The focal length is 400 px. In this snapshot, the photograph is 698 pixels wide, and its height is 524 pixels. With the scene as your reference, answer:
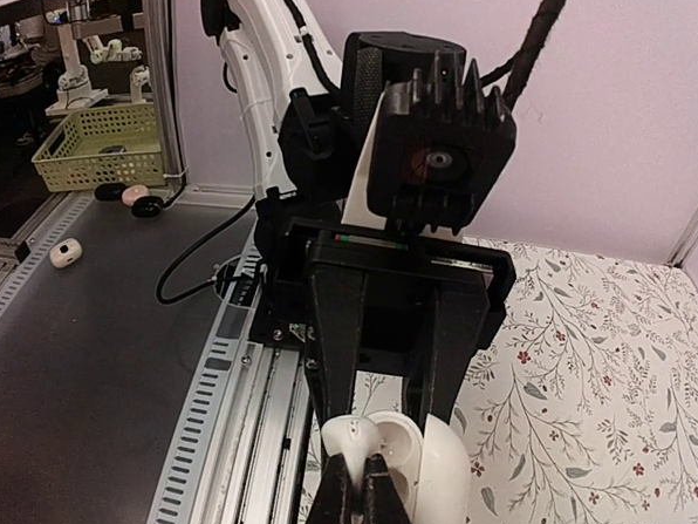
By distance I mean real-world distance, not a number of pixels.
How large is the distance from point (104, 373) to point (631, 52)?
33.06 inches

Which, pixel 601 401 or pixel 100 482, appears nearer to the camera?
pixel 100 482

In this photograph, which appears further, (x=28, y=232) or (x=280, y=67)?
(x=28, y=232)

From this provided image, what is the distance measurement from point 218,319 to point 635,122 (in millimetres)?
702

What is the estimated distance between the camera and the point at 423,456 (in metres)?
0.10

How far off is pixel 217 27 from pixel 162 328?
1.146ft

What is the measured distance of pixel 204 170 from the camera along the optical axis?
0.65m

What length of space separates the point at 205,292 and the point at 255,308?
7.4 cm

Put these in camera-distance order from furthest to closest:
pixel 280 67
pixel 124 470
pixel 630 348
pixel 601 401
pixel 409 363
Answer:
pixel 630 348
pixel 601 401
pixel 124 470
pixel 280 67
pixel 409 363

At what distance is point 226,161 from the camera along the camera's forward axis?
0.64m

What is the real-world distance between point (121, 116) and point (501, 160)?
91.3 centimetres

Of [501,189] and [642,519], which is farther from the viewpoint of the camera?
[501,189]

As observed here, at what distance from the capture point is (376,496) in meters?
0.07

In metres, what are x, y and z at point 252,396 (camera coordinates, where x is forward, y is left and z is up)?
(0.391, 0.100, -0.140)

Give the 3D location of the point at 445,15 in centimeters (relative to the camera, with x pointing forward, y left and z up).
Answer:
(46.3, -13.1, 33.5)

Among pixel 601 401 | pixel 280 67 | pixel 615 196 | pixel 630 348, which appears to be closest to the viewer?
pixel 280 67

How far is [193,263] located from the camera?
0.53 metres

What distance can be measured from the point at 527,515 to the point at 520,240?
19.88 inches

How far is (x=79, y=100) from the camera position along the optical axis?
90.8 centimetres

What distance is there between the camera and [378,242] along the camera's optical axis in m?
0.16

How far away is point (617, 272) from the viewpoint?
594mm

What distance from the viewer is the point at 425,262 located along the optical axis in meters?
0.15

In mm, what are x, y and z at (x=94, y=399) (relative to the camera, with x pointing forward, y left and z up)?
(360, 280, -150)
